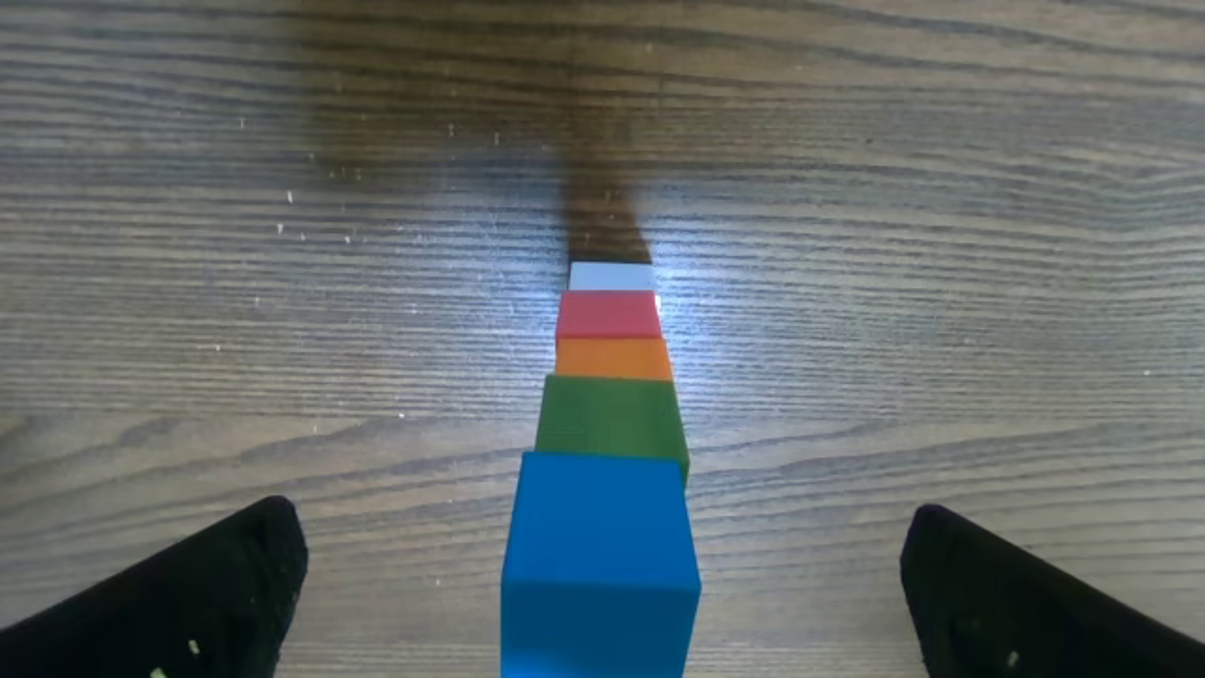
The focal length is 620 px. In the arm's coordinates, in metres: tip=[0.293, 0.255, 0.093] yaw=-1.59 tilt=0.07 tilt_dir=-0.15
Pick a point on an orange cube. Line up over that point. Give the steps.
Orange cube: pixel (622, 358)
Where the gripper would land: (603, 300)
Gap right in the image ~ 0.004 m
Gap up in the image ~ 0.009 m, ignoring height (the point only appears below the landing spot because of the viewpoint)
Image right, in the arm's axes = (cos(yaw), sin(yaw)) = (cos(-1.59), sin(-1.59)) = (-0.019, -1.000)
Image up, in the arm's axes = (-sin(yaw), cos(yaw)) = (1.000, -0.019)
Move = gap right * image right + gap up * image up = 0.004 * (-0.019, -1.000) + 0.009 * (1.000, -0.019) = (0.009, -0.004) m
Target = tip + move = (0.293, 0.255) + (0.009, -0.004) = (0.302, 0.251) m
Distance to move = sqrt(0.009**2 + (-0.004)**2) = 0.010 m
Lined up already (within 0.02 m)? 0.010 < 0.02, so yes
